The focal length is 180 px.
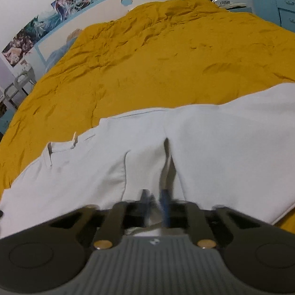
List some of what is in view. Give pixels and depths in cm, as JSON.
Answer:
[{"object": "yellow bedspread", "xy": [157, 54], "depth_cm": 48.4}]

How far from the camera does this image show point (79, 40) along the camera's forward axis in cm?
111.9

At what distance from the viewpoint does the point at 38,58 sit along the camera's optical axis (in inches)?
60.19

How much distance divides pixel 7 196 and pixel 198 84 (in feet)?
1.746

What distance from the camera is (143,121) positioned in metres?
0.278

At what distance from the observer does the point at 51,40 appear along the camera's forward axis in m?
1.414

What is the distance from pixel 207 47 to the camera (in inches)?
14.81

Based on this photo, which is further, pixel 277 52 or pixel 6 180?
pixel 6 180

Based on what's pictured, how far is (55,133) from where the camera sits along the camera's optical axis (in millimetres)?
452

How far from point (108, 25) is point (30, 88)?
118.8 centimetres

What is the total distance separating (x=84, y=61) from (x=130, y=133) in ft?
3.322

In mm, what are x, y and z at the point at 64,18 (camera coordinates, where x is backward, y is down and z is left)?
(-1287, -1311, 862)

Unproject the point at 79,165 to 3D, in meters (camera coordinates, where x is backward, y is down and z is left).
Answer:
(-0.285, 0.031, 0.117)

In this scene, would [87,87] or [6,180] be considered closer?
[6,180]

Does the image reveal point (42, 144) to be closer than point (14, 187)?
No

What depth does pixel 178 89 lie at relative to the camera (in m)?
0.296

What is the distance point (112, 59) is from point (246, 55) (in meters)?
0.618

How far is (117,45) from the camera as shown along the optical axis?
3.072 feet
